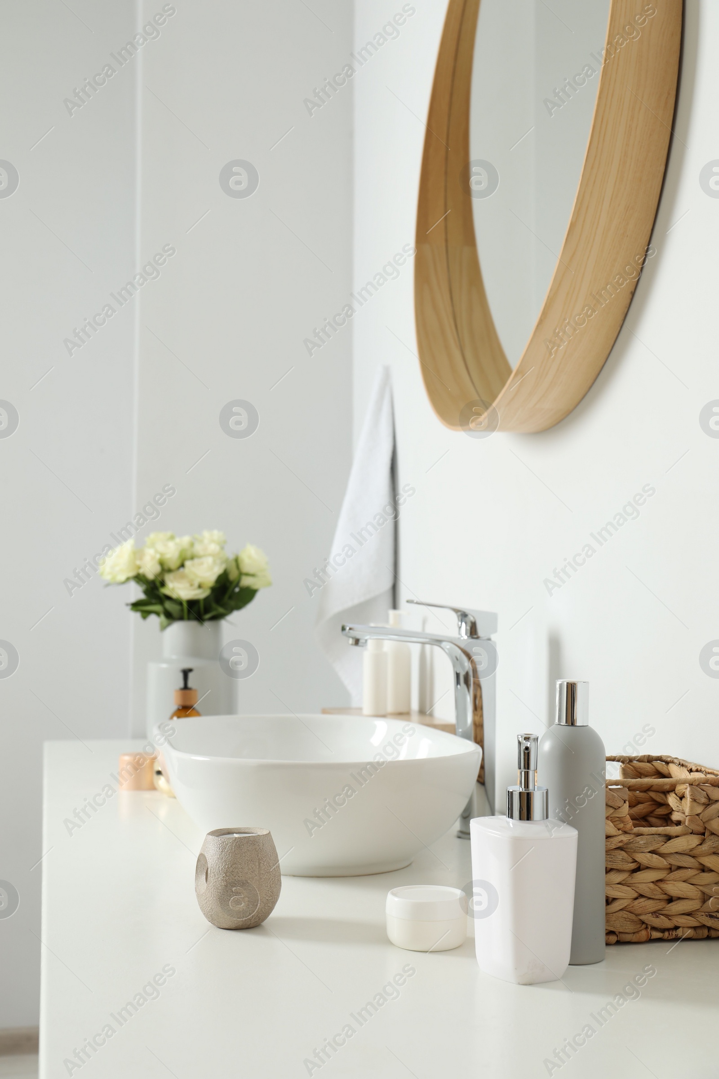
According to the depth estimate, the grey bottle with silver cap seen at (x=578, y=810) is 3.6 ft from the camera.
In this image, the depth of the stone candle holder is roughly 3.8 ft.
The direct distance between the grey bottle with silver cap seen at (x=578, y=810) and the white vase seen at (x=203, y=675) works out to 3.0 ft.
